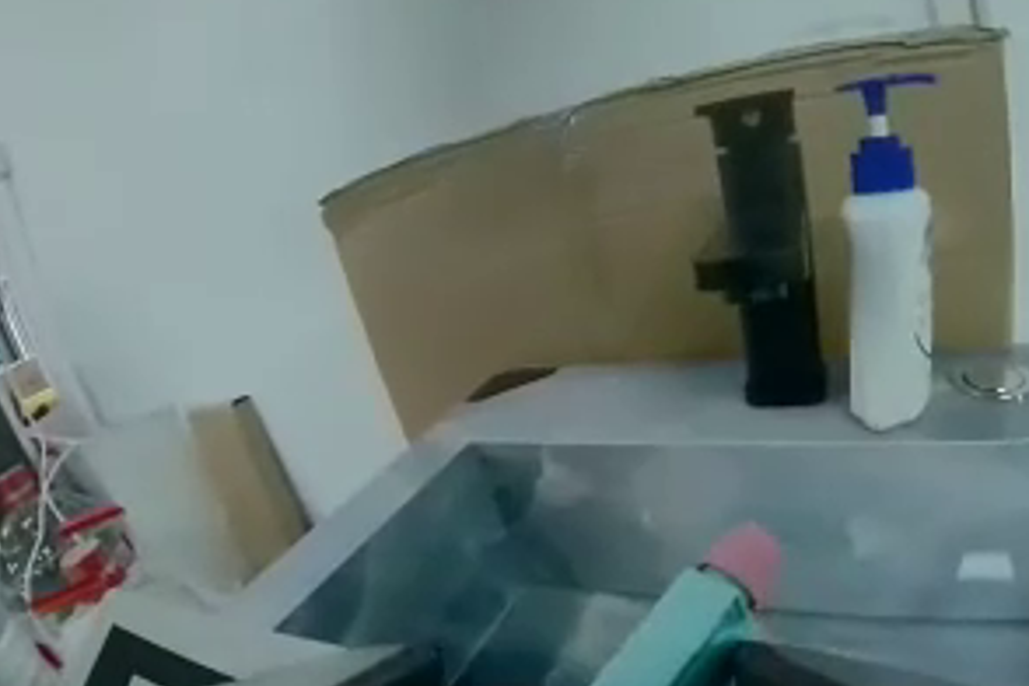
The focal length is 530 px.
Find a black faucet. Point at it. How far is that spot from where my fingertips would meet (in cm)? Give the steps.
Where the fingertips would meet: at (556, 630), depth ~ 10.7 cm
Black faucet: at (757, 288), depth ~ 17.7 cm
Forward = object depth - fingertip depth = 17.7 - 10.7 = 7.0 cm
Right of the fingertips ~ 6.5 cm
Down from the fingertips ~ -8.6 cm
Total distance = sqrt(forward**2 + right**2 + down**2) = sqrt(7.0**2 + 6.5**2 + (-8.6)**2) = 12.9 cm
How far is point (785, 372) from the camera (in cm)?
29.3
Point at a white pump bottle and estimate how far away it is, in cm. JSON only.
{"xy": [887, 288], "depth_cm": 22.4}
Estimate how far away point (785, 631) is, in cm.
30.4
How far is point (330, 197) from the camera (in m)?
0.512
